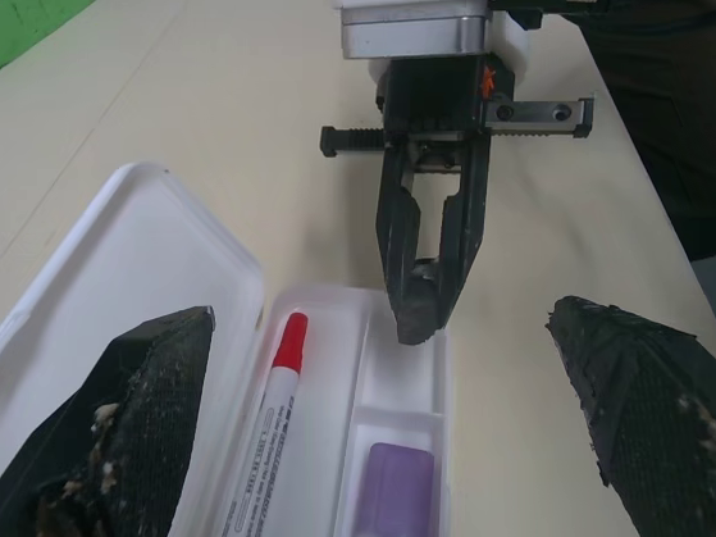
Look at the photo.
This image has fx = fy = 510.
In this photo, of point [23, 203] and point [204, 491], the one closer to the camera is point [204, 491].
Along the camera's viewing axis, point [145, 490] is 3 in out.
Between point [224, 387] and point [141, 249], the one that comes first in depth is point [141, 249].
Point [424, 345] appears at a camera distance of 9 in.
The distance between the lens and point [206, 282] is 9 in.
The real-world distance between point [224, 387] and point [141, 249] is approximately 3 in.
